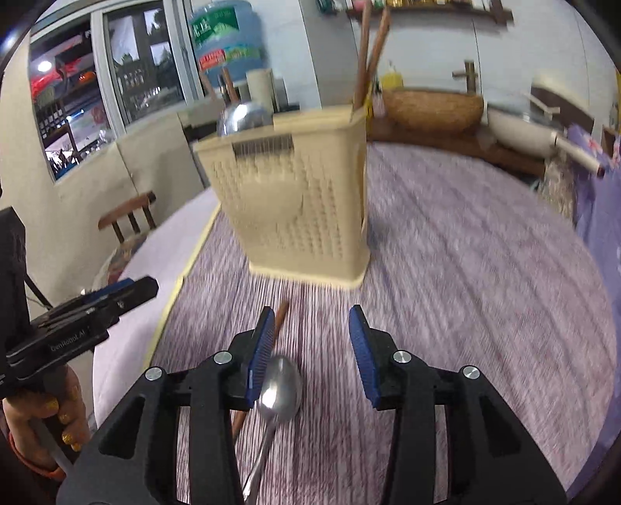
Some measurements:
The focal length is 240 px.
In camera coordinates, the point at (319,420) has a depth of 13.8 centimetres.
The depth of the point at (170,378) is 6.4 centimetres.
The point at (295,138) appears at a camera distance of 14.3 centimetres.
